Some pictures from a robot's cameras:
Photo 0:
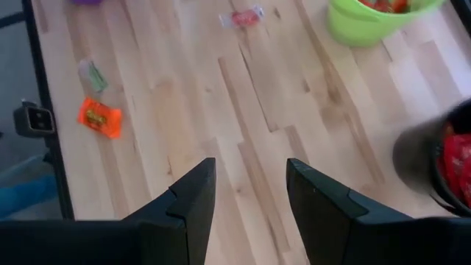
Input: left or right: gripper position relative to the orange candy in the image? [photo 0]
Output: right
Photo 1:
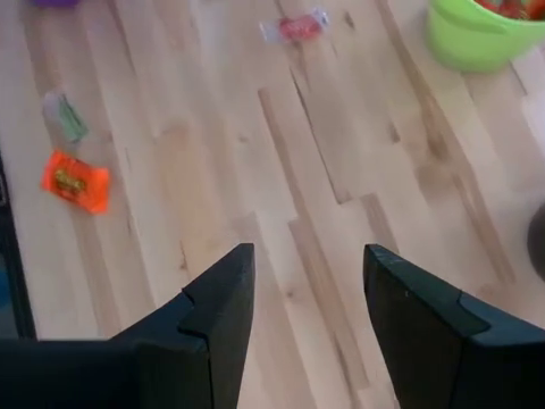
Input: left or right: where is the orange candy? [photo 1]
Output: left
